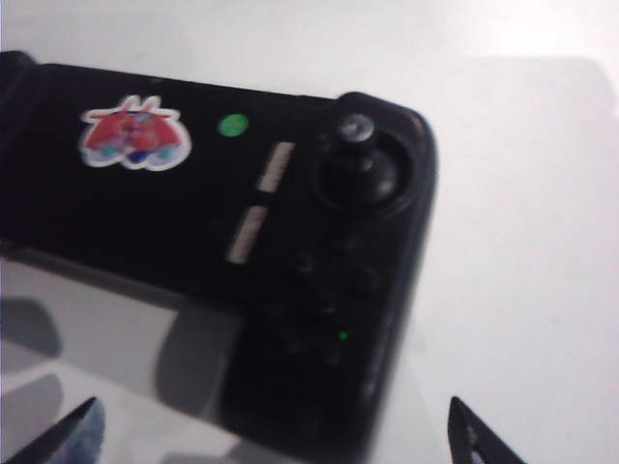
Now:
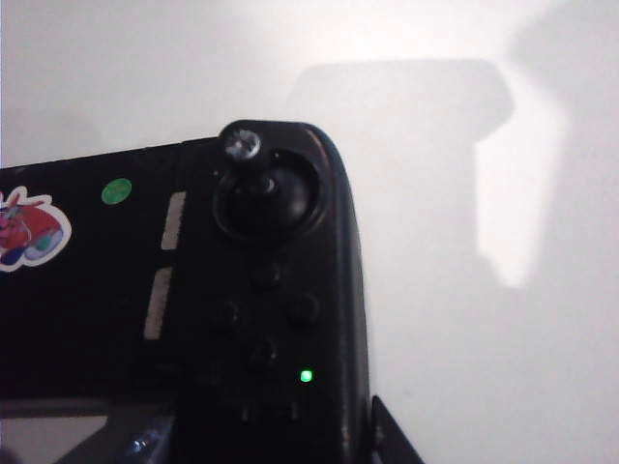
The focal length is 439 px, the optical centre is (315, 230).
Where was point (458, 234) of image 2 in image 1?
out of view
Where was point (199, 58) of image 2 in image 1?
out of view
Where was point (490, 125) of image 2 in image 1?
out of view
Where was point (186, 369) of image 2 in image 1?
moved
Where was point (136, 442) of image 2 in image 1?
on the gripper
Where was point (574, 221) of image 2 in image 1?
out of view
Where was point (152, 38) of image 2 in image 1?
out of view
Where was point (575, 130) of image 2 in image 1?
out of view
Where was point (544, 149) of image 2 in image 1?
out of view
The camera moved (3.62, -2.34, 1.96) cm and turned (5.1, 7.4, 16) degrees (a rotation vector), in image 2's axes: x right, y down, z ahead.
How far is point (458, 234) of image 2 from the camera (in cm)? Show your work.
Match in image 1: out of view, so can't triangulate
Estimated depth ≈ 13.9 cm
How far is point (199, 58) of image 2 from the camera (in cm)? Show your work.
Match in image 1: out of view, so can't triangulate
Estimated depth ≈ 20.2 cm
